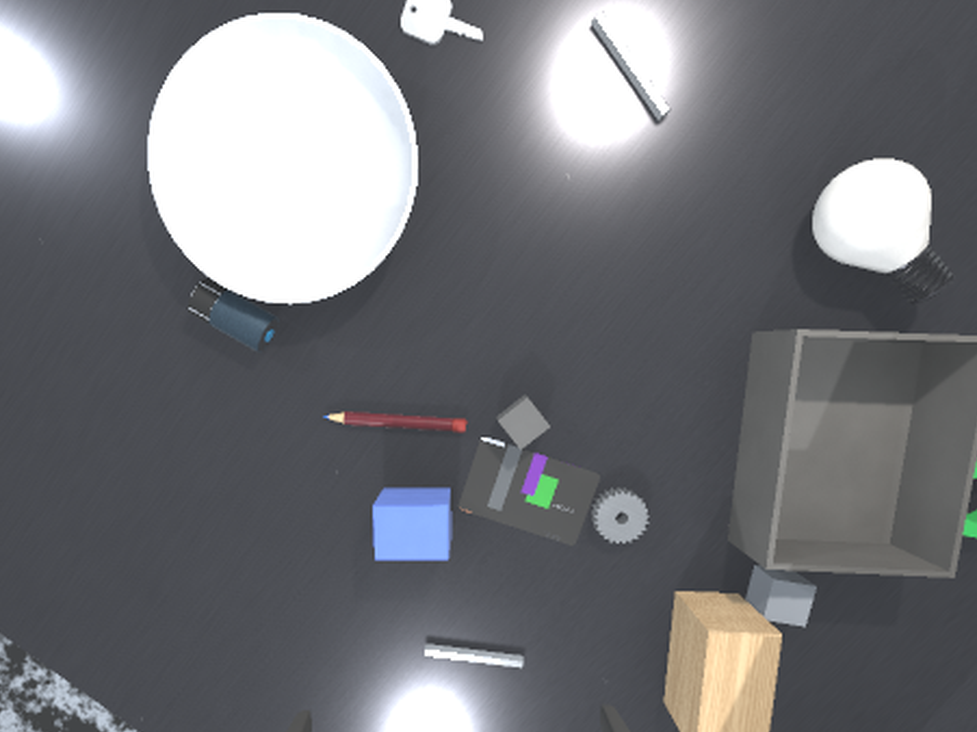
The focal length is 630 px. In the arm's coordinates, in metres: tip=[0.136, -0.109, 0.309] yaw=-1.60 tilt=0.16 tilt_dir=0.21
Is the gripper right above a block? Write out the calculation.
Block: pixel (412, 525)
Going straight down, the gripper lands at: (467, 479)
Gap right in the picture ~ -0.033 m
Gap up in the picture ~ -0.018 m
Picture right, in the arm's axes = (cos(yaw), sin(yaw)) = (cos(-1.60), sin(-1.60)) = (-0.029, -1.000)
Picture up, in the arm's axes = (-sin(yaw), cos(yaw)) = (1.000, -0.029)
Move = gap right * picture right + gap up * picture up = -0.033 * (-0.029, -1.000) + (-0.018) * (1.000, -0.029) = (-0.017, 0.034) m
Target = tip + move = (0.136, -0.109) + (-0.017, 0.034) = (0.119, -0.075) m
Distance to move = sqrt((-0.017)**2 + 0.034**2) = 0.038 m
Lined up (within 0.02 m)? 0.038 >= 0.02, so no
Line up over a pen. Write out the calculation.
Pen: pixel (399, 421)
Going straight down, the gripper lands at: (467, 479)
Gap right in the picture ~ -0.044 m
Gap up in the picture ~ 0.042 m
Picture right, in the arm's axes = (cos(yaw), sin(yaw)) = (cos(-1.60), sin(-1.60)) = (-0.029, -1.000)
Picture up, in the arm's axes = (-sin(yaw), cos(yaw)) = (1.000, -0.029)
Move = gap right * picture right + gap up * picture up = -0.044 * (-0.029, -1.000) + 0.042 * (1.000, -0.029) = (0.043, 0.043) m
Target = tip + move = (0.136, -0.109) + (0.043, 0.043) = (0.179, -0.066) m
Distance to move = sqrt(0.043**2 + 0.043**2) = 0.061 m
Already lined up (within 0.02 m)? 0.061 >= 0.02, so no
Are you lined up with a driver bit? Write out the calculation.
Driver bit: pixel (473, 655)
Going straight down, the gripper lands at: (467, 479)
Gap right in the picture ~ 0.002 m
Gap up in the picture ~ -0.126 m
Picture right, in the arm's axes = (cos(yaw), sin(yaw)) = (cos(-1.60), sin(-1.60)) = (-0.029, -1.000)
Picture up, in the arm's axes = (-sin(yaw), cos(yaw)) = (1.000, -0.029)
Move = gap right * picture right + gap up * picture up = 0.002 * (-0.029, -1.000) + (-0.126) * (1.000, -0.029) = (-0.126, 0.002) m
Target = tip + move = (0.136, -0.109) + (-0.126, 0.002) = (0.010, -0.107) m
Distance to move = sqrt((-0.126)**2 + 0.002**2) = 0.126 m
Lined up (within 0.02 m)? 0.126 >= 0.02, so no
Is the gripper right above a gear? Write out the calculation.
Gear: pixel (624, 523)
Going straight down, the gripper lands at: (467, 479)
Gap right in the picture ~ 0.105 m
Gap up in the picture ~ -0.029 m
Picture right, in the arm's axes = (cos(yaw), sin(yaw)) = (cos(-1.60), sin(-1.60)) = (-0.029, -1.000)
Picture up, in the arm's axes = (-sin(yaw), cos(yaw)) = (1.000, -0.029)
Move = gap right * picture right + gap up * picture up = 0.105 * (-0.029, -1.000) + (-0.029) * (1.000, -0.029) = (-0.032, -0.104) m
Target = tip + move = (0.136, -0.109) + (-0.032, -0.104) = (0.104, -0.213) m
Distance to move = sqrt((-0.032)**2 + (-0.104)**2) = 0.109 m
Lined up (within 0.02 m)? 0.109 >= 0.02, so no
